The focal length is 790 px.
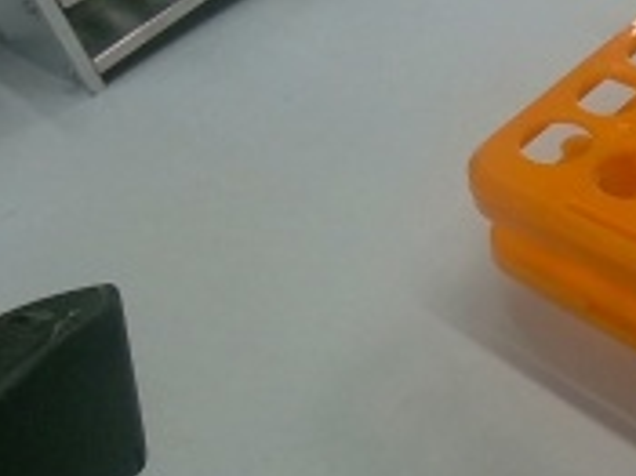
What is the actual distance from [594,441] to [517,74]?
0.17 m

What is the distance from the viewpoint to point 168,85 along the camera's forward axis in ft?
1.19

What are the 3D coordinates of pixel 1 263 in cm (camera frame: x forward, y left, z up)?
(30.2, 10.8, -1.0)

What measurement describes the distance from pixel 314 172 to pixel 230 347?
7.9 centimetres

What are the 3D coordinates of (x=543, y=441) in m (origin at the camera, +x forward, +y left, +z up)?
(0.185, -0.055, -0.050)

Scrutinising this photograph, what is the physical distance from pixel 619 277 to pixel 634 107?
5.0cm

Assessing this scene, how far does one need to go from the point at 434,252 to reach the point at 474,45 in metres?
0.12

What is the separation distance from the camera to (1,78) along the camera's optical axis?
1.336 feet

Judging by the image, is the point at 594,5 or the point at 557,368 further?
the point at 594,5

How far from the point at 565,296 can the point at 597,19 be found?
16.4 centimetres

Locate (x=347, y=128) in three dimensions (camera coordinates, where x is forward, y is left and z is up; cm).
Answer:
(30.5, -1.2, 4.0)

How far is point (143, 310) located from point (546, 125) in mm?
140

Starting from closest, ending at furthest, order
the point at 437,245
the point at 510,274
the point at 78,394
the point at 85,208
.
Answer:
1. the point at 78,394
2. the point at 510,274
3. the point at 437,245
4. the point at 85,208

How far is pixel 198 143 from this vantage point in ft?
1.06

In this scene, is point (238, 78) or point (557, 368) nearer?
point (557, 368)

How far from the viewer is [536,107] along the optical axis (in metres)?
0.20

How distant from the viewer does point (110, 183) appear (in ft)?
1.05

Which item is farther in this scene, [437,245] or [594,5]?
[594,5]

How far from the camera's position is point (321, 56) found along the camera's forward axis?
0.35m

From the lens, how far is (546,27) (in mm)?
319

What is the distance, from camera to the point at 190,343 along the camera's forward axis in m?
0.25

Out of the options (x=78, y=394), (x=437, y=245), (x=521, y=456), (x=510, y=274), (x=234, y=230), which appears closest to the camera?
(x=78, y=394)

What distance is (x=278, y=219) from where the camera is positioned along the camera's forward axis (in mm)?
277
